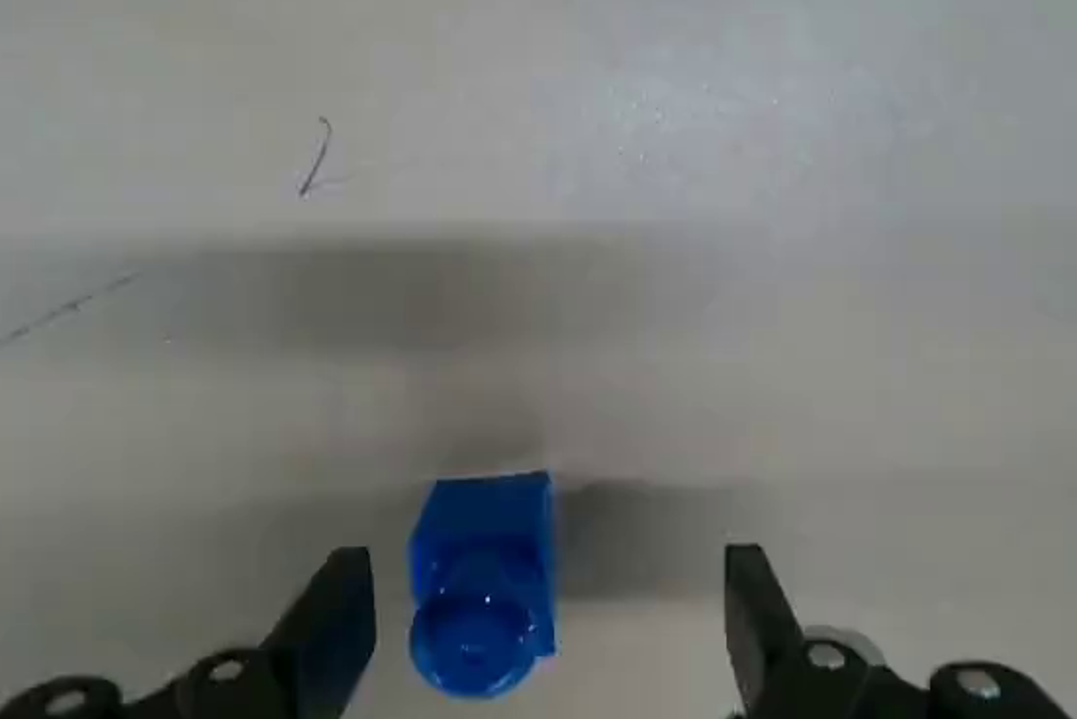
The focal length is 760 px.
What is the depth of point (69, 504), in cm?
19.8
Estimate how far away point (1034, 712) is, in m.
0.09
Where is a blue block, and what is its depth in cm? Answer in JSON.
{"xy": [480, 580], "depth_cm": 15.0}
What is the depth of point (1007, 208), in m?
0.20
